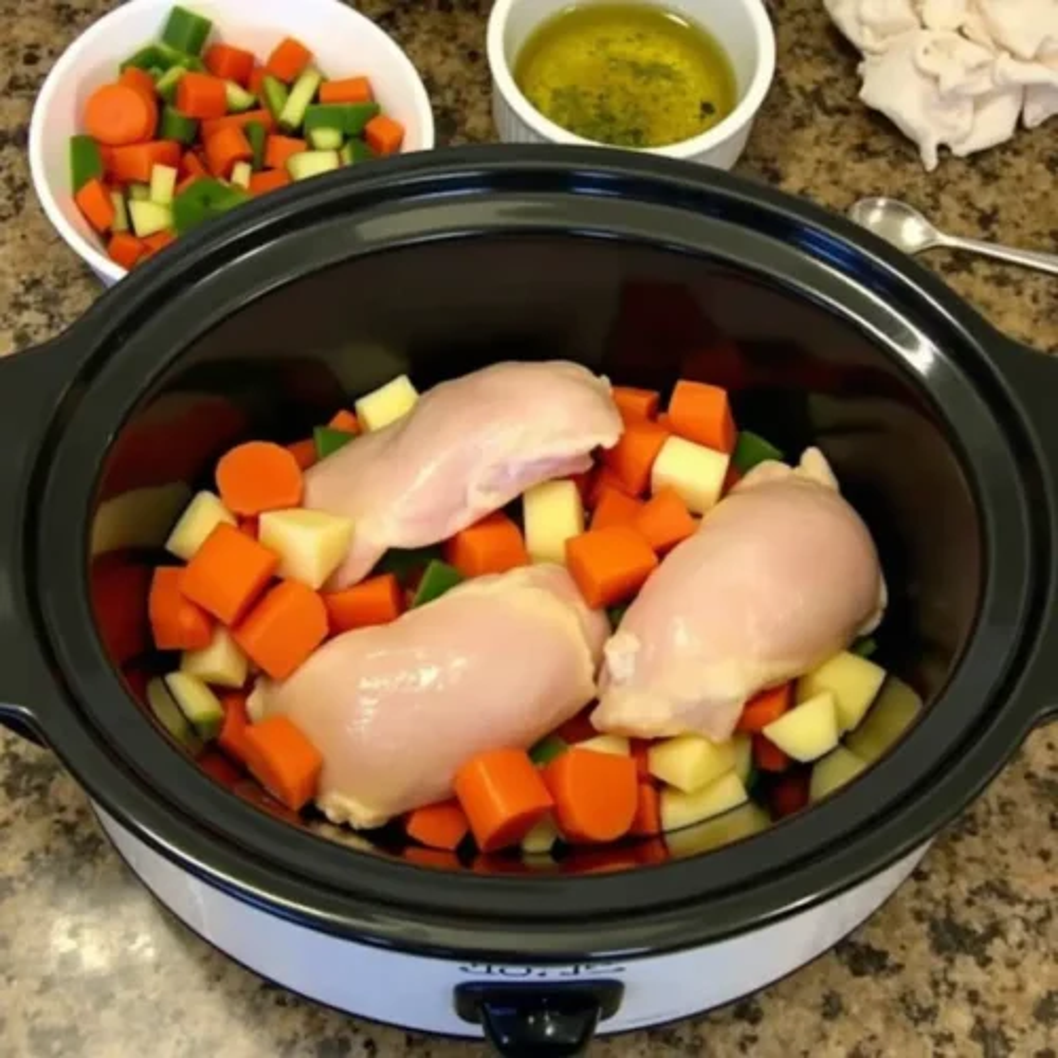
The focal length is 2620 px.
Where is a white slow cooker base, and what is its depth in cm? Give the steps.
Position in the image: (439, 980)
Endpoints: (140, 879), (851, 929)
Size in the image = √((851 − 140)² + (929 − 879)²) = 713 px
Real size ≈ 26.1 cm
Depth = focal length × real size ÷ size in the image = 2620 × 26.1 ÷ 713 = 95.9 cm
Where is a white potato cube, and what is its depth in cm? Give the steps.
Position in the image: (305, 542)
Endpoints: (259, 527), (345, 555)
Size in the image = √((345 − 259)² + (555 − 527)²) = 90 px
Real size ≈ 3.5 cm
Depth = focal length × real size ÷ size in the image = 2620 × 3.5 ÷ 90 = 101.9 cm
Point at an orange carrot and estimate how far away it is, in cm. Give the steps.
Position in the image: (502, 796)
Endpoints: (494, 851), (504, 750)
Size in the image = √((504 − 494)² + (851 − 750)²) = 101 px
Real size ≈ 3.7 cm
Depth = focal length × real size ÷ size in the image = 2620 × 3.7 ÷ 101 = 96.0 cm
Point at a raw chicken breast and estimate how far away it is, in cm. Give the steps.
Position in the image: (441, 688)
Endpoints: (322, 748), (602, 616)
Size in the image = √((602 − 322)² + (748 − 616)²) = 310 px
Real size ≈ 11.4 cm
Depth = focal length × real size ÷ size in the image = 2620 × 11.4 ÷ 310 = 96.3 cm
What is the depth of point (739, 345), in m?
1.05
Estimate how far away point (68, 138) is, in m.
1.23
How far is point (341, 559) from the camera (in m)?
1.02
